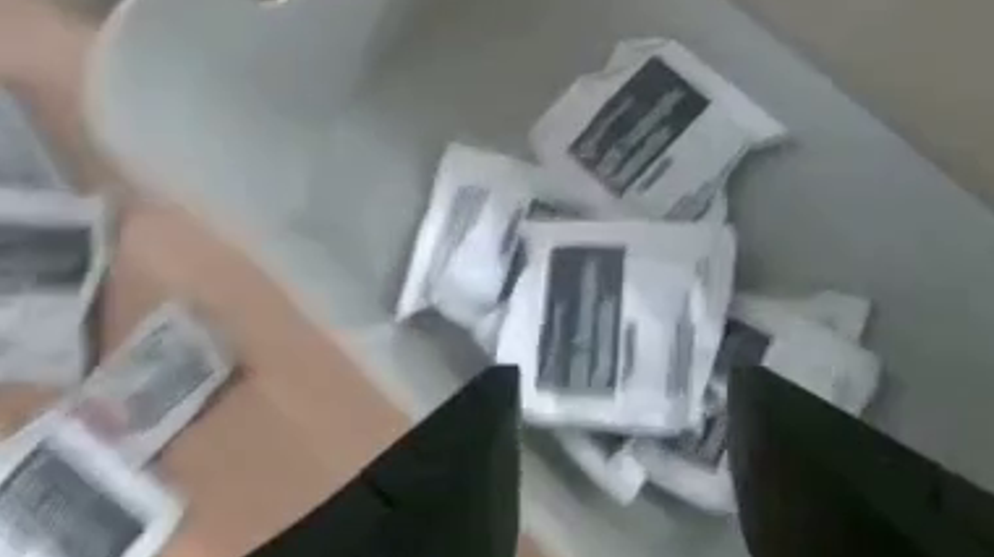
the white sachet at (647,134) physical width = 48 mm
